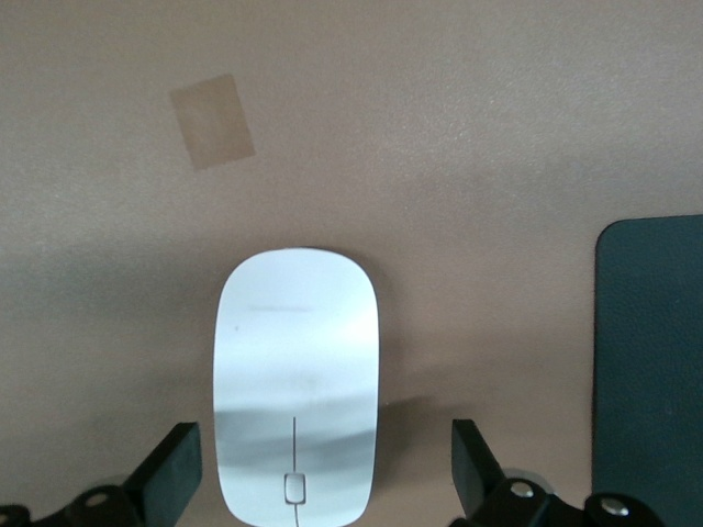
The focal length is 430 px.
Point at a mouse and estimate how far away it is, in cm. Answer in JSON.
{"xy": [297, 384], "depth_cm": 15.0}
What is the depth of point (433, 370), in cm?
16.9
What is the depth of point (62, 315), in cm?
16.1
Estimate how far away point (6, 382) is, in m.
0.164
